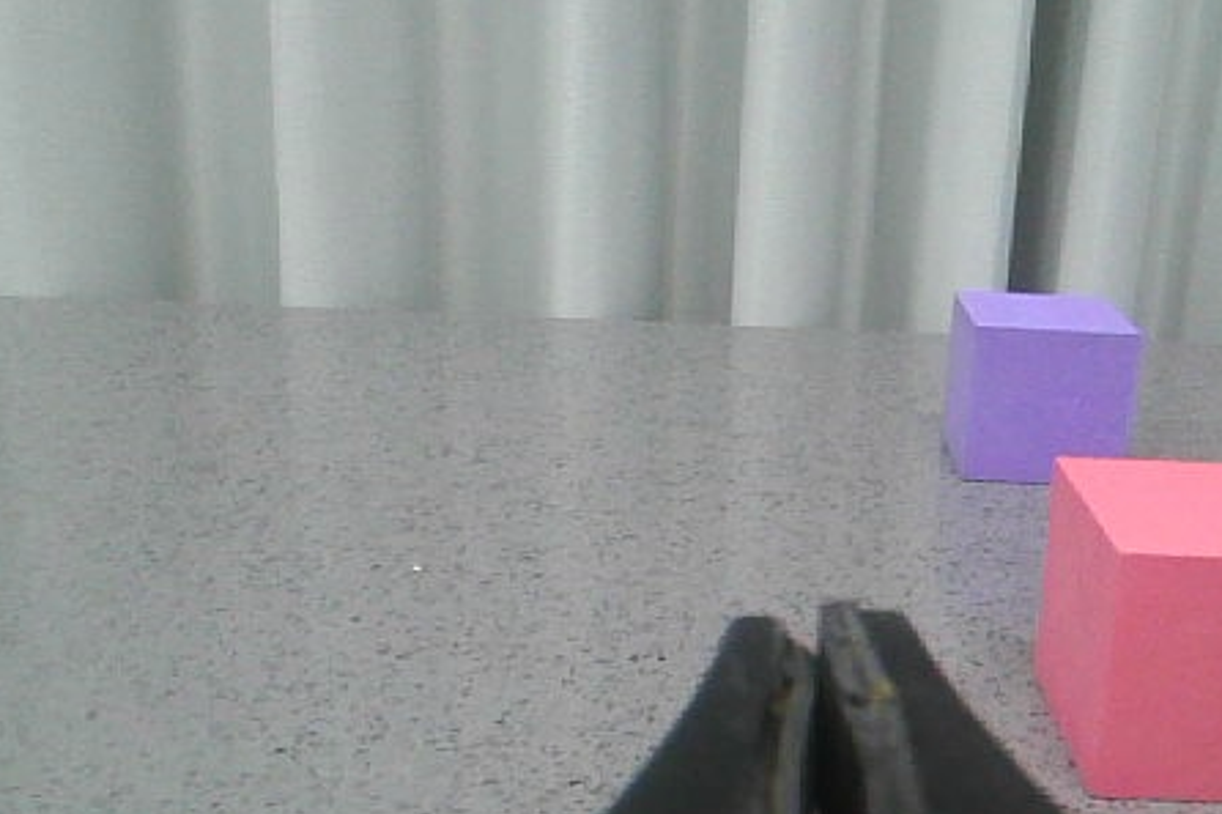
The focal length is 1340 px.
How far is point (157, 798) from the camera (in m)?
0.29
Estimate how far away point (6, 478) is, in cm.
45.8
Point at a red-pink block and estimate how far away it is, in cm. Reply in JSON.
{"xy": [1206, 648], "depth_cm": 29.6}
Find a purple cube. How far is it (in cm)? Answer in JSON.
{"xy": [1042, 363], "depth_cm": 49.1}
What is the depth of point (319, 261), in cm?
69.8
